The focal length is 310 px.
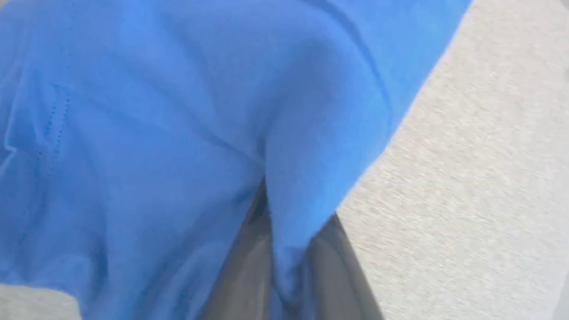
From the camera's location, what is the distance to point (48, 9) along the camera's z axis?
0.11m

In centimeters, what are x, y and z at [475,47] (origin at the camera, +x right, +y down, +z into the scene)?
(15.1, -8.9, 23.8)

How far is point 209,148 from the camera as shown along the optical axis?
118 millimetres

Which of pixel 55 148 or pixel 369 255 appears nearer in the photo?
pixel 55 148

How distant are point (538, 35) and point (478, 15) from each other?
77 mm

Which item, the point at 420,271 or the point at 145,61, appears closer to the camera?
the point at 145,61

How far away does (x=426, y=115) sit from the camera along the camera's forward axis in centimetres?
21.8

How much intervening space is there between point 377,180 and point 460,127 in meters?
0.08

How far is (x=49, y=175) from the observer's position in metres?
0.12

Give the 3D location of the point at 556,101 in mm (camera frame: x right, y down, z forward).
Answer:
(246, -53, 271)

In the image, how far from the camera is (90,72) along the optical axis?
114 mm

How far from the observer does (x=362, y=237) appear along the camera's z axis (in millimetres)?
200

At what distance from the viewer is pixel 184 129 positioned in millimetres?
116

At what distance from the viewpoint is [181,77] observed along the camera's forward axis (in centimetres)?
11.3

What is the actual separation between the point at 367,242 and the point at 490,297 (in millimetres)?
119

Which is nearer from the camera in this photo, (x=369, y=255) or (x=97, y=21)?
(x=97, y=21)

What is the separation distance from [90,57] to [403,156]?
0.615 feet

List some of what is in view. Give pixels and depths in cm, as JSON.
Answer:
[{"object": "garment", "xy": [149, 88], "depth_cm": 11.5}]
